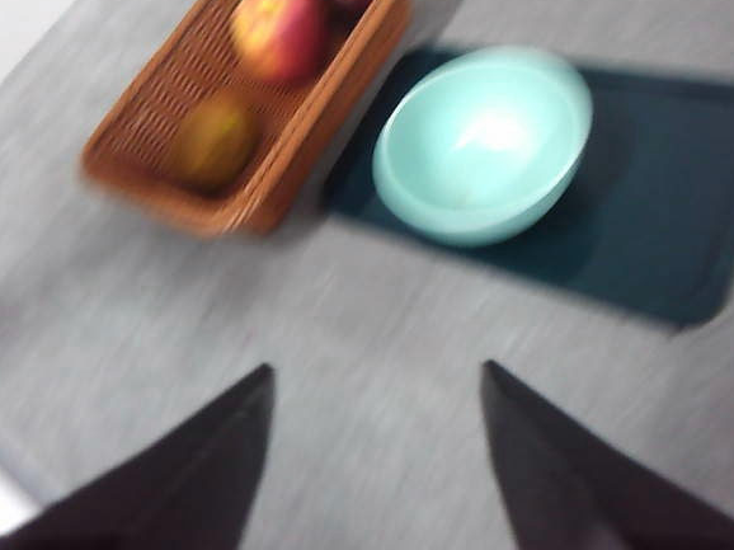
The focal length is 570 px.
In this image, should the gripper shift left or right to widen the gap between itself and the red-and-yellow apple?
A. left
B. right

B. right

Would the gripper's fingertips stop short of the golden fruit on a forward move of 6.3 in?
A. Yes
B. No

A. Yes

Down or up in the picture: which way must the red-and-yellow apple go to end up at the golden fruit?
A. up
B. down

B. down

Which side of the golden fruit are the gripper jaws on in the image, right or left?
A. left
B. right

B. right

